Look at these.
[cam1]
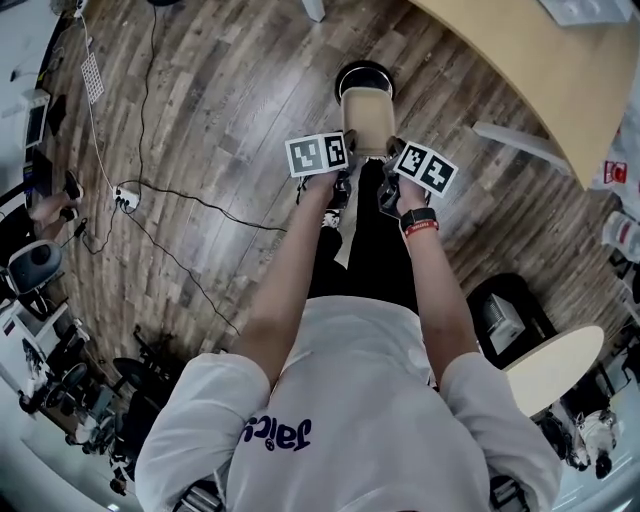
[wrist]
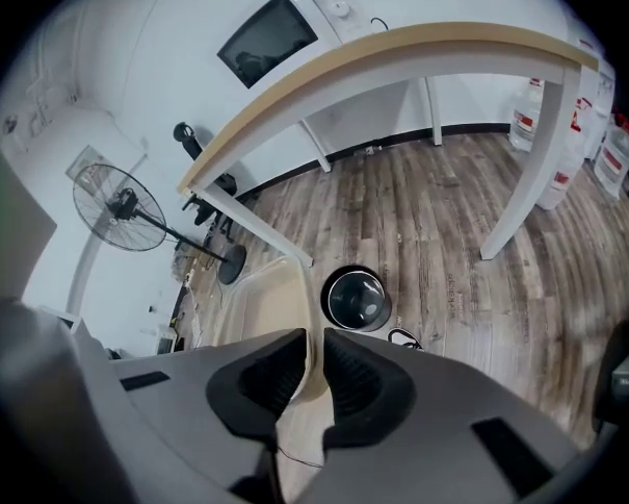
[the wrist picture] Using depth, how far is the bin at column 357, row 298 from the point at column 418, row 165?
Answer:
67.8 cm
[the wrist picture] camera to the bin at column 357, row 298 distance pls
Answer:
50.6 cm
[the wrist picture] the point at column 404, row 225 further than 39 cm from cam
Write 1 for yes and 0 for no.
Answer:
1
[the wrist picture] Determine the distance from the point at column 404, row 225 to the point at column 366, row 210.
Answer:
18.9 cm
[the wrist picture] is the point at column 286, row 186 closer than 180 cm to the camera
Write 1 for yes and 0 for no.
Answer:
1
